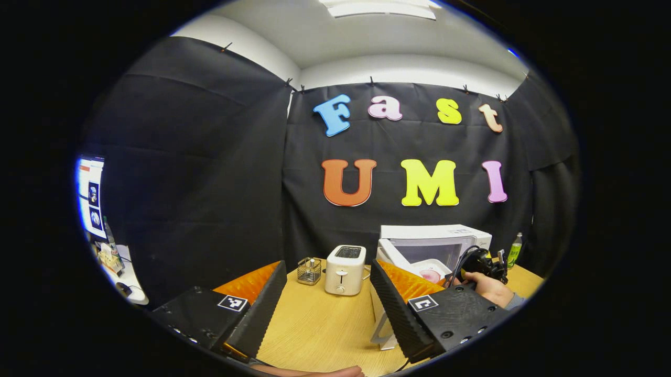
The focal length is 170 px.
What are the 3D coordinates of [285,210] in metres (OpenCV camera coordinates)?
(-0.285, 0.135, 0.962)

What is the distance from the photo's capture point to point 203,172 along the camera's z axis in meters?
0.571

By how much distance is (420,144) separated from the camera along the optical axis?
33.29 inches

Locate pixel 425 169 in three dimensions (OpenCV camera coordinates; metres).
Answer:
(0.508, -0.131, 0.821)

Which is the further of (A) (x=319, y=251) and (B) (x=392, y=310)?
(A) (x=319, y=251)

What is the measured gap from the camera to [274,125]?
918 millimetres

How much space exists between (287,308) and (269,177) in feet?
2.456

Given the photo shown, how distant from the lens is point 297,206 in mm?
949

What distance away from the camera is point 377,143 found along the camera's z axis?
0.911 m

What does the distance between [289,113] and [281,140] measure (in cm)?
28.3

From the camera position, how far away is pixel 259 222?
81.6 cm

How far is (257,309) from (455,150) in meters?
1.107

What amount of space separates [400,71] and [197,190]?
2.165 metres

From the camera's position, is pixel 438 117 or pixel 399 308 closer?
pixel 399 308

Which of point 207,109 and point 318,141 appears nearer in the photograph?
point 207,109

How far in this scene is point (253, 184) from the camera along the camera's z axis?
2.638ft

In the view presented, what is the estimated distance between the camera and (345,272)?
1.440ft
